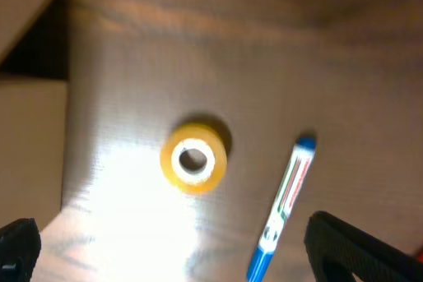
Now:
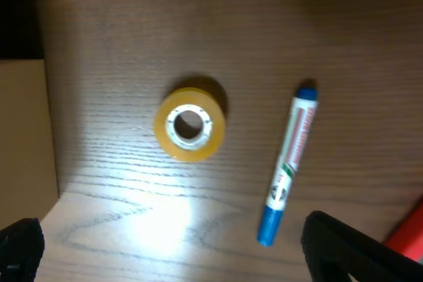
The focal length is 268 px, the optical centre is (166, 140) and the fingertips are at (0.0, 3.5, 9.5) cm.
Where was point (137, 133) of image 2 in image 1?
[144, 159]
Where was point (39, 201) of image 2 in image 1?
[41, 211]
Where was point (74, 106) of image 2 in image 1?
[89, 126]
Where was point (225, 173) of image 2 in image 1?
[223, 208]
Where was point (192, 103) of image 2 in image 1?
[198, 138]
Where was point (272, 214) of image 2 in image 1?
[263, 255]
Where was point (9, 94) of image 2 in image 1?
[34, 112]
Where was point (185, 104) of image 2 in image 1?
[192, 139]
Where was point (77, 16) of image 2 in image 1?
[104, 48]
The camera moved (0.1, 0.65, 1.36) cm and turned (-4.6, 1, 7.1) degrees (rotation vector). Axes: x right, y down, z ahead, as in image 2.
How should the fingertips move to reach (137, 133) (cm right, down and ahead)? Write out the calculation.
Same point in image 1: (144, 159)
Lens distortion: small
Without the rotation = (144, 159) rotated by (4.6, -1, -7.1) degrees = (141, 140)
Parallax in y = 140 - 133 = 7 px, too small to triangulate
Depth by eye ≈ 22.7 cm
Right of the camera = (x - centre x) · depth / focal length = (137 - 166) · 22.7 / 268 = -2.5 cm
Down from the camera = (y - centre y) · depth / focal length = (133 - 140) · 22.7 / 268 = -0.6 cm
Offset = (right, down, depth) - fingertips = (-2.5, -0.6, 22.7) - (0.0, 3.5, 9.5) = (-2.5, -4.1, 13.2) cm
Between the fingers? no
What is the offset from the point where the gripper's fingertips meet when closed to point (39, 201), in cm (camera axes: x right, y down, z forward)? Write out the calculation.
Same point in image 1: (41, 211)
Lens distortion: small
Without the rotation = (41, 211) rotated by (4.6, -1, -7.1) degrees = (46, 204)
Parallax in x = 46 - 39 = 7 px, too small to triangulate
Depth by eye ≈ 22.1 cm
Right of the camera = (x - centre x) · depth / focal length = (39 - 166) · 22.1 / 268 = -10.5 cm
Down from the camera = (y - centre y) · depth / focal length = (201 - 140) · 22.1 / 268 = 5.0 cm
Offset = (right, down, depth) - fingertips = (-10.5, 5.0, 22.1) - (0.0, 3.5, 9.5) = (-10.5, 1.5, 12.6) cm
Between the fingers? no
